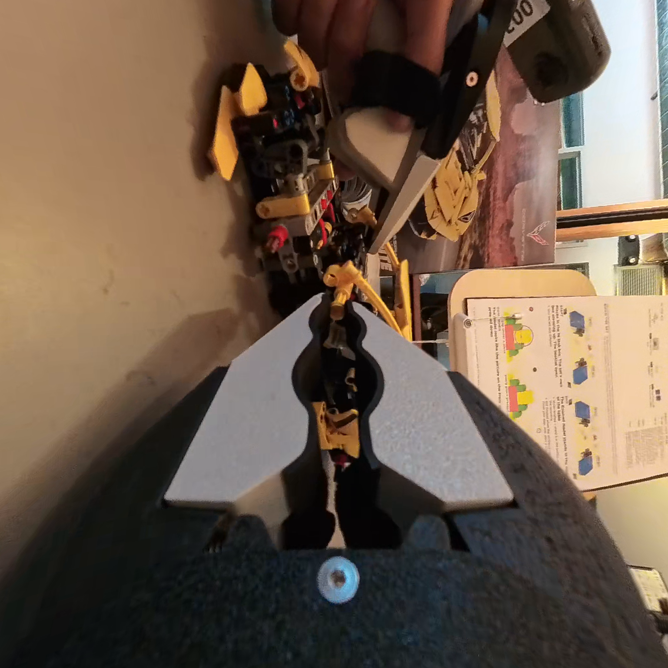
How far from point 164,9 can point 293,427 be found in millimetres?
131

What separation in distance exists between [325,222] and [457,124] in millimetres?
85

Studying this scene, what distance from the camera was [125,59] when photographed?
0.309ft

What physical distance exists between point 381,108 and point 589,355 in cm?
50.1

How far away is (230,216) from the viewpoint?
0.144m

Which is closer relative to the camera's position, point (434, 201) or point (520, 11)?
point (520, 11)

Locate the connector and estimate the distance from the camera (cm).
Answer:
[340,282], 16.3 cm

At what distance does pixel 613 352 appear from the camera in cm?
51.6

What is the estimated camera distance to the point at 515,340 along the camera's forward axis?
1.597ft

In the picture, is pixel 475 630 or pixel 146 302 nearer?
pixel 475 630

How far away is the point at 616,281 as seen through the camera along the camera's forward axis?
11.294 ft

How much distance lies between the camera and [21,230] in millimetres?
68

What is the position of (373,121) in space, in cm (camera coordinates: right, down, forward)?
(2.1, -11.2, 18.7)

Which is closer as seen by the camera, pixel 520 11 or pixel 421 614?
pixel 421 614

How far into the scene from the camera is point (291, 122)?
0.144 meters

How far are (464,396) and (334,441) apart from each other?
136 millimetres

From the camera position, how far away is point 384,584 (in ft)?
0.159

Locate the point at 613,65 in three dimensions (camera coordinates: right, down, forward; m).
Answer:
(2.645, -2.529, 3.260)
